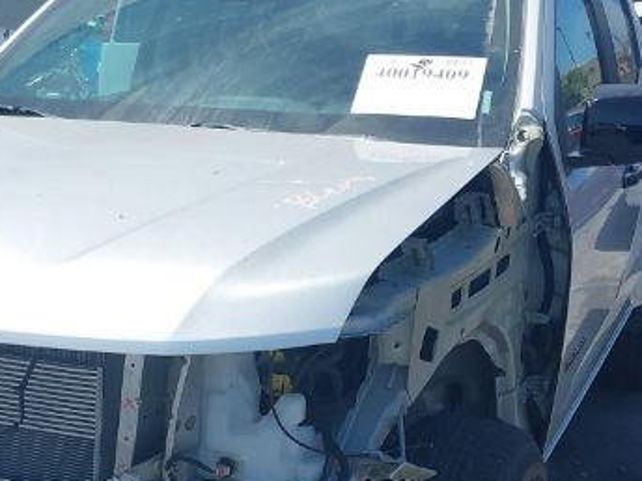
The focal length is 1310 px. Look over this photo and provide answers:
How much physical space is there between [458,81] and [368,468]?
61.3 inches

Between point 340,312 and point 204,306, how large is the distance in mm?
256

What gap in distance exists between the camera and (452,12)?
4.15 meters

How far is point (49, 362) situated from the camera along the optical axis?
8.78 ft

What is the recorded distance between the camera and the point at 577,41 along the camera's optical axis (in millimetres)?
4727

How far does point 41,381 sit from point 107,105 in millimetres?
1576

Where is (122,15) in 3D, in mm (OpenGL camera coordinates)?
(-673, 761, -4463)

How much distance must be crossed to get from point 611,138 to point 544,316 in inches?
21.5

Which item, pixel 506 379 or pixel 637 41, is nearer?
pixel 506 379

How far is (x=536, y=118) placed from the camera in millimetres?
3784

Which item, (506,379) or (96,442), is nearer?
(96,442)

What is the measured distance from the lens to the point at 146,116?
398cm

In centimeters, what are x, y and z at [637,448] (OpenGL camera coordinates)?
(137, -91, -590)

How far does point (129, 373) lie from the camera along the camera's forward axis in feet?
8.51

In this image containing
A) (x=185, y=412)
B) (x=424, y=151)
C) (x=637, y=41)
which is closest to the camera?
(x=185, y=412)

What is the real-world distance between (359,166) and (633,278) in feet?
8.14

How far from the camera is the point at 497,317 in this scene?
142 inches

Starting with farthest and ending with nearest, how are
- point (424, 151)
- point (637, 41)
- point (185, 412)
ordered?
point (637, 41), point (424, 151), point (185, 412)

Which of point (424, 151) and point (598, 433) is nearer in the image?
point (424, 151)

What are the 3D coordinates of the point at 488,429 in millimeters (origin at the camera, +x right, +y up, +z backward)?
(389, -447, -3138)

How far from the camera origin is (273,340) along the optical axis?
2.42 metres

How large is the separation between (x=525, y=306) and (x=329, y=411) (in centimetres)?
132

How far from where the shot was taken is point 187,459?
8.60ft
